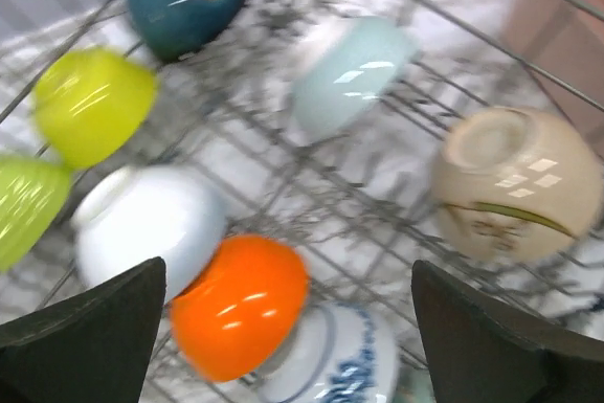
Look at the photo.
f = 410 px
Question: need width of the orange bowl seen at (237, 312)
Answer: Approximately 2.8 in.

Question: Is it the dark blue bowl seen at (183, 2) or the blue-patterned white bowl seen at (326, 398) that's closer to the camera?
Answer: The blue-patterned white bowl.

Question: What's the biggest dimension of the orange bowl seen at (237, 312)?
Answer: Approximately 4.2 in.

